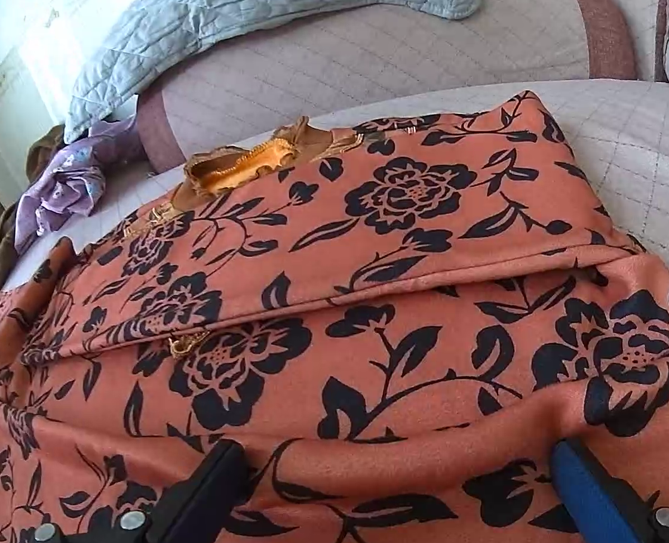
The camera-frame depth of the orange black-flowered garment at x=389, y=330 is 14 cm.
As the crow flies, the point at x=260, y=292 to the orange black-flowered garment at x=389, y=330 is 7 cm.
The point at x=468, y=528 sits 8 cm from the camera.
